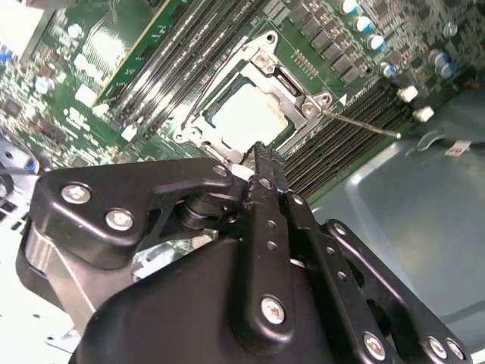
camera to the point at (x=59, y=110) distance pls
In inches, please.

8.5 in.

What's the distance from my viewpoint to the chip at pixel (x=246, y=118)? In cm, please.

21.0 cm.

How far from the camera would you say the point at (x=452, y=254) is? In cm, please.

14.9 cm.

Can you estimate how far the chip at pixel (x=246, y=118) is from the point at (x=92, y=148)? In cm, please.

12.3 cm.

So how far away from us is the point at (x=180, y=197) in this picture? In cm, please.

9.7 cm.

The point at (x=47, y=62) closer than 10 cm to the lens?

No.

